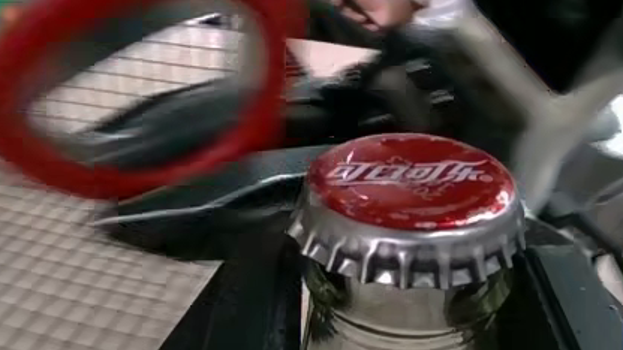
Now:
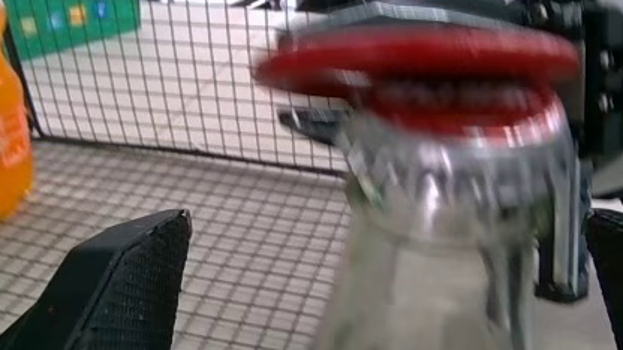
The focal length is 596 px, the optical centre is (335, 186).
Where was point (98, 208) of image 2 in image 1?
[0, 214]
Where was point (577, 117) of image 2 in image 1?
hidden
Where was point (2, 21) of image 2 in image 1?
out of view
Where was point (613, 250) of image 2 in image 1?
on the gripper
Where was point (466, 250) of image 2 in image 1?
moved
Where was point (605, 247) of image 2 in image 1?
on the gripper
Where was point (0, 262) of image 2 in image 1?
out of view
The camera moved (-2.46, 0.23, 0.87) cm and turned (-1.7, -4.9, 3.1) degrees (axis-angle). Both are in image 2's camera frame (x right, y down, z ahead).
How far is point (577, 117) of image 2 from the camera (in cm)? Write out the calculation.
Match in image 1: hidden, so can't triangulate
Depth ≈ 13.8 cm
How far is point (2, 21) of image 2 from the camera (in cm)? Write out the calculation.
Match in image 1: out of view, so can't triangulate
Depth ≈ 31.4 cm
